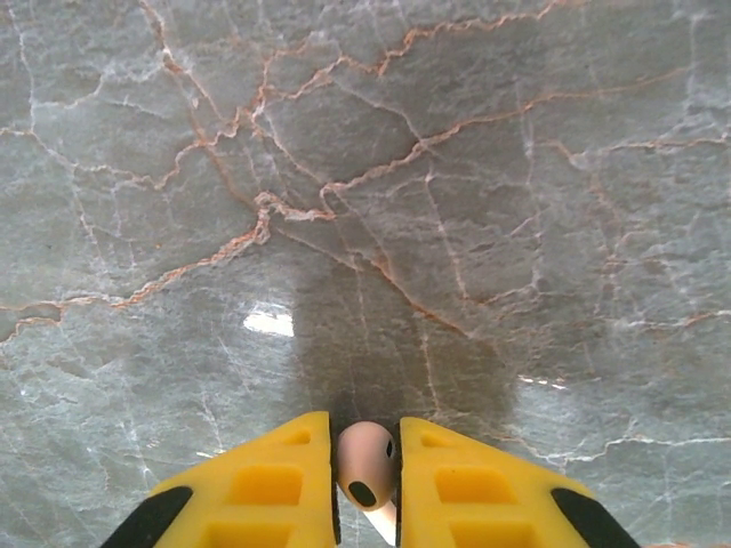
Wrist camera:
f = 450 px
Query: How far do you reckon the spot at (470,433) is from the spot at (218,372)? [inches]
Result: 2.1 inches.
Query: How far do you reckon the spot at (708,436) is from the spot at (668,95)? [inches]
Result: 2.5 inches.
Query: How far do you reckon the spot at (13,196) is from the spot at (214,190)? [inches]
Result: 1.7 inches.
